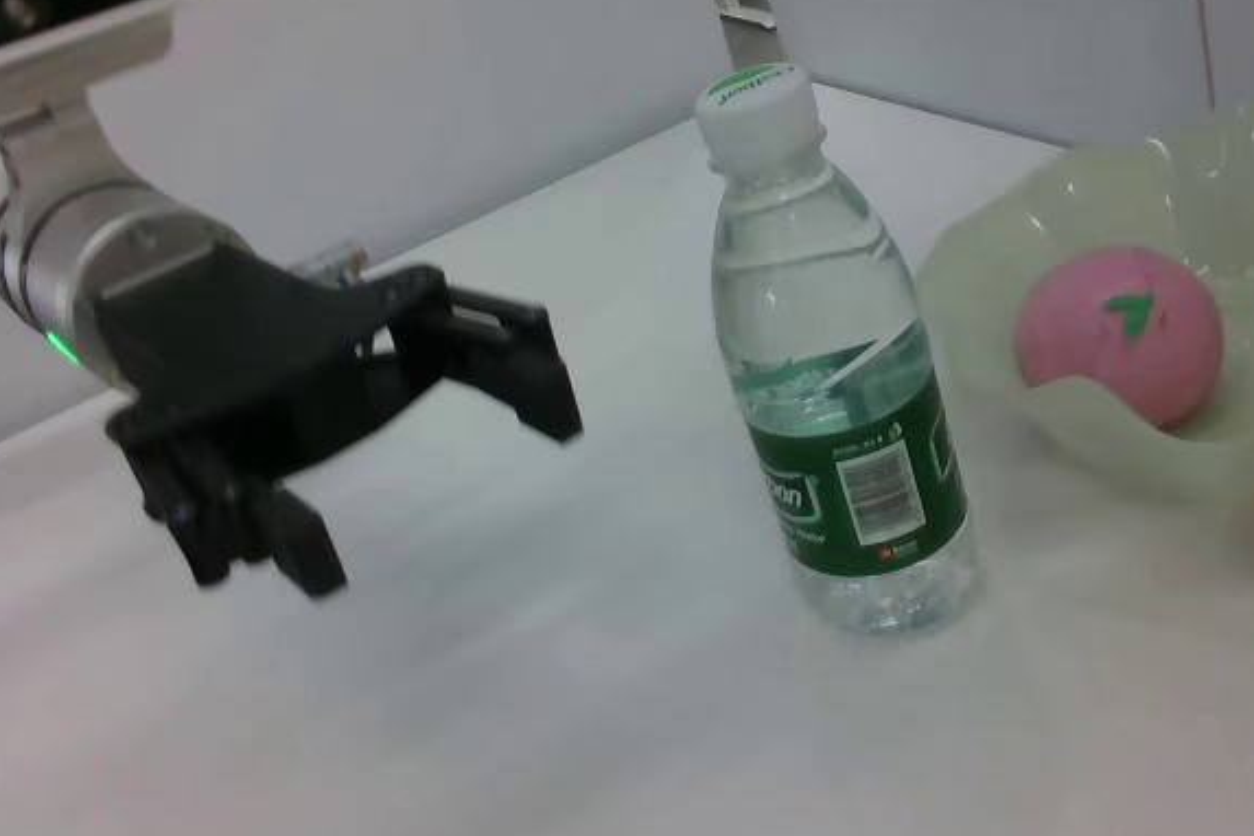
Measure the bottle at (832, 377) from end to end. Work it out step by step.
True span ≈ 18.1 cm
Opposite edges: (749, 71), (902, 631)
Span in pixels = sqrt((902 - 749)^2 + (631 - 71)^2) = 581 px
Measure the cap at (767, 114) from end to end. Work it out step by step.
True span ≈ 3.1 cm
Opposite edges: (703, 133), (814, 101)
Span in pixels = sqrt((814 - 703)^2 + (133 - 101)^2) = 116 px
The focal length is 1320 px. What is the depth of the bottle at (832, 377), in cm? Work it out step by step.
Depth = focal length * true span / span in pixels = 1320 * 18.1 / 581 = 41.1 cm
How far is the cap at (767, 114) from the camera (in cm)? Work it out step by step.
Depth = focal length * true span / span in pixels = 1320 * 3.1 / 116 = 35.3 cm
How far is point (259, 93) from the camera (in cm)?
81.4
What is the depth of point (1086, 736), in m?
0.369
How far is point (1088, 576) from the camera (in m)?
0.423
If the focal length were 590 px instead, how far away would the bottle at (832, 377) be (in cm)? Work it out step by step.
Depth = focal length * true span / span in pixels = 590 * 18.1 / 581 = 18.4 cm
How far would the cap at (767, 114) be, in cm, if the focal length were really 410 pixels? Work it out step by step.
Depth = focal length * true span / span in pixels = 410 * 3.1 / 116 = 11.0 cm
